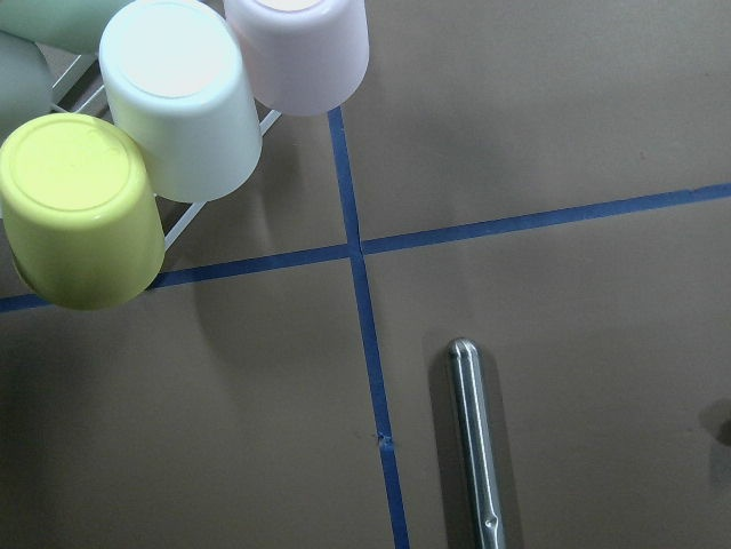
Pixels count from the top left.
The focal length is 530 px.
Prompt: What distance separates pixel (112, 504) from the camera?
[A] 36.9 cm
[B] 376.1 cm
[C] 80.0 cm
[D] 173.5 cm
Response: [A] 36.9 cm

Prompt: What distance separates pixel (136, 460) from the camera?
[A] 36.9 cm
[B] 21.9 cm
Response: [A] 36.9 cm

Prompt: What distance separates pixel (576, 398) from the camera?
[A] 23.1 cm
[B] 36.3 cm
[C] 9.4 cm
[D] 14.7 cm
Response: [B] 36.3 cm

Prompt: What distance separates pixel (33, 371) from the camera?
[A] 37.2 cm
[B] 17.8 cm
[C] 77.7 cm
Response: [A] 37.2 cm

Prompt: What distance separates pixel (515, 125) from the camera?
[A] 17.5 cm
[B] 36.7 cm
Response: [B] 36.7 cm

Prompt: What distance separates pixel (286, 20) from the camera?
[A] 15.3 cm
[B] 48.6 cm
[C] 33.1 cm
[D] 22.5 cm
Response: [D] 22.5 cm

